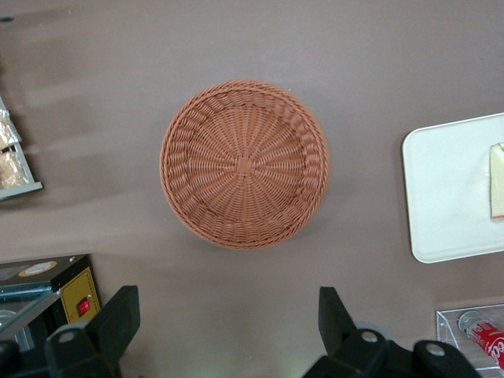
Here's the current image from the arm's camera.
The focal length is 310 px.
Input: How far does the arm still need to advance before the fingertips are even with the basket located at x=244, y=164? Report lengths in cm.
Output: roughly 41.6 centimetres
Input: Work out whether, in its camera frame, the gripper shifts up or down to point straight at the basket located at x=244, y=164.
Output: up
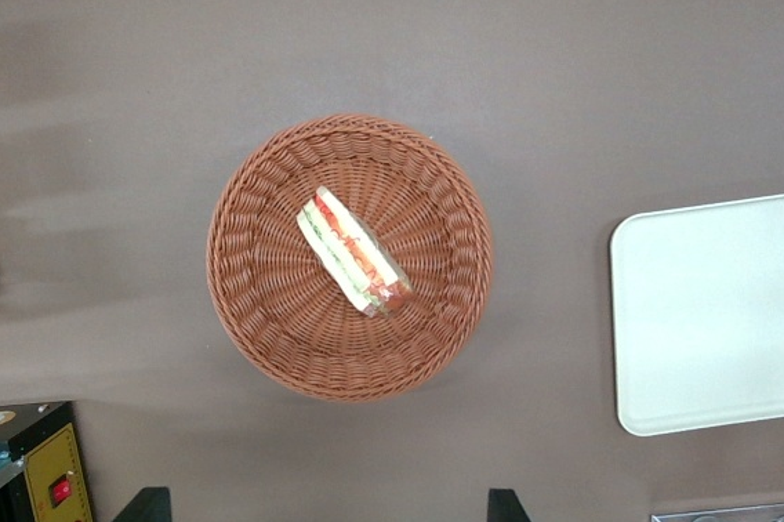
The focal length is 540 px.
Input: How far does the arm still need to advance before the fingertips are even with the sandwich located at x=352, y=252? Report lengths in cm.
Output: roughly 35.4 centimetres
Input: Work out whether, in its camera frame, the gripper shifts up or down to point straight at the sandwich located at x=352, y=252.
Output: up
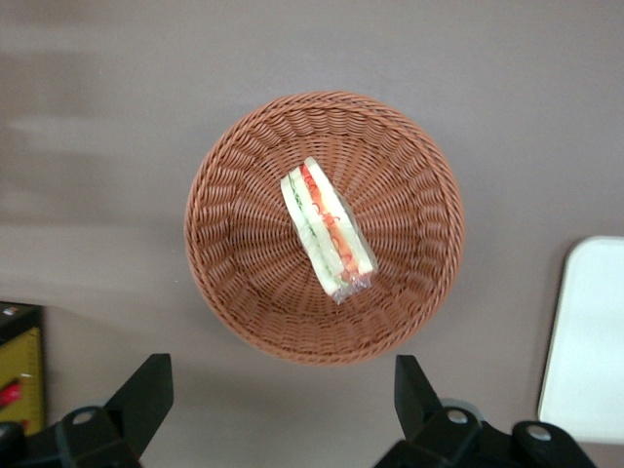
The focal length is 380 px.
Input: How far does the arm still need to advance before the fingertips are even with the basket located at x=234, y=292? Report lengths in cm.
Output: roughly 26.8 centimetres
Input: Work out whether, in its camera frame, the gripper shifts up or down to point straight at the sandwich located at x=327, y=229.
Output: up
